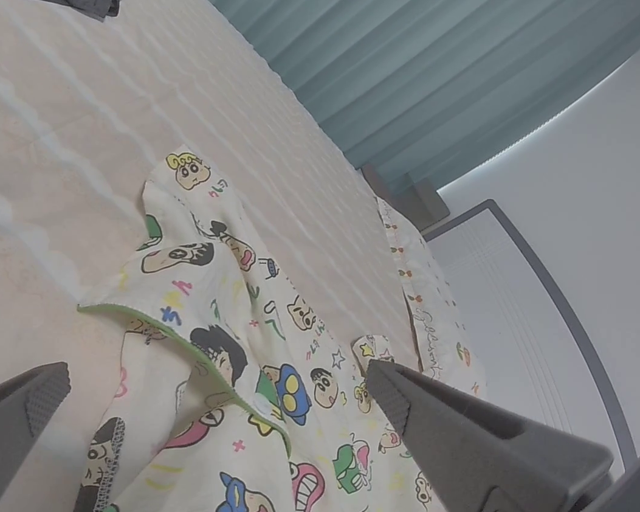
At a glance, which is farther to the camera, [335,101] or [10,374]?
[335,101]

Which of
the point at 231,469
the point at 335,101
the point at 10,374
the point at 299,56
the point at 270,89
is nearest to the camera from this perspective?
the point at 10,374

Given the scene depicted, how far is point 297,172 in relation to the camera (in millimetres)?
611

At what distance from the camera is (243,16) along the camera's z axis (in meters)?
1.11

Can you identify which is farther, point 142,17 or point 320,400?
point 142,17

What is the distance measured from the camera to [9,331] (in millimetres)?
102

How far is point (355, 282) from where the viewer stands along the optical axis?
59.9 cm

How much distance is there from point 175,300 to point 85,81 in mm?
235

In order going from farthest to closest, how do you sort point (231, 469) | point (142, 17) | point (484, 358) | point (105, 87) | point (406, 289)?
point (484, 358)
point (406, 289)
point (142, 17)
point (105, 87)
point (231, 469)

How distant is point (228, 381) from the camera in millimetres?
168

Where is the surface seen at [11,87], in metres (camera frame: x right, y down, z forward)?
(-0.219, -0.123, 0.134)

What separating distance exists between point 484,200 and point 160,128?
1.57m

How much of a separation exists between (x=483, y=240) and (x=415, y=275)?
1.964 feet

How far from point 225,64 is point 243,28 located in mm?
800

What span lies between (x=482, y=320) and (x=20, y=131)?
130.6 centimetres

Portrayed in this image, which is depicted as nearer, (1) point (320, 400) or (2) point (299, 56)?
(1) point (320, 400)

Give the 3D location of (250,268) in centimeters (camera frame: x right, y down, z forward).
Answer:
(-6.3, 1.2, 28.4)

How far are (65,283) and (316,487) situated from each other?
0.24 meters

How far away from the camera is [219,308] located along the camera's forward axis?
21.0 cm

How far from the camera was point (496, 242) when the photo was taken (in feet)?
4.31

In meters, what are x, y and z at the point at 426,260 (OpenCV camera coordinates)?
(0.339, 0.018, 1.027)

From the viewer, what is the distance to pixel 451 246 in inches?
56.18

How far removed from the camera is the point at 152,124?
0.888 ft
